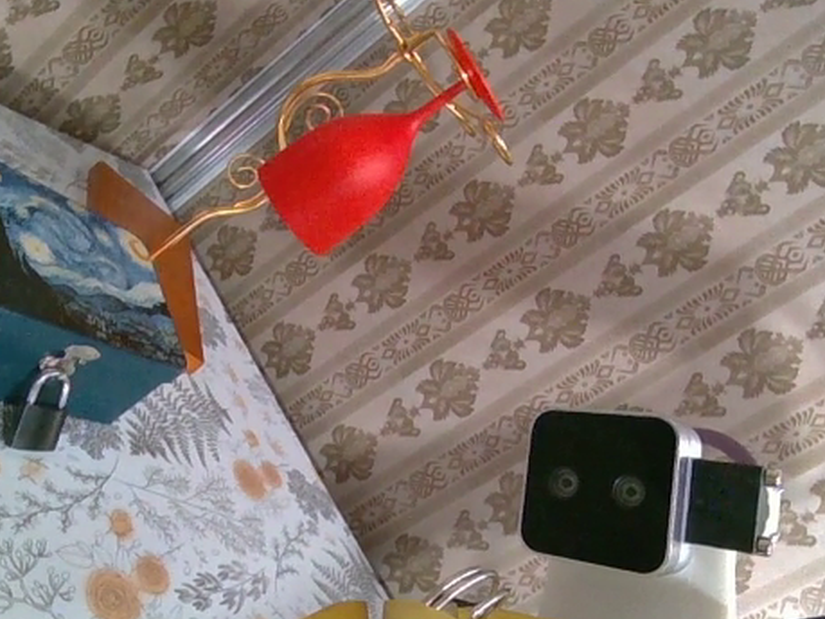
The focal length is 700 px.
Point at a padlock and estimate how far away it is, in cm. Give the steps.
Position in the image: (40, 423)
Edges: (30, 451), (57, 371)
Size in the image = sqrt((57 - 30)^2 + (451 - 371)^2) = 84 px
Real size ≈ 5.0 cm
Depth = focal length * real size / size in the image = 700 * 5.0 / 84 = 41.7 cm
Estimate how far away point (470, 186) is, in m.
0.749
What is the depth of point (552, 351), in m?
0.720
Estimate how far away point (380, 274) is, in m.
0.782
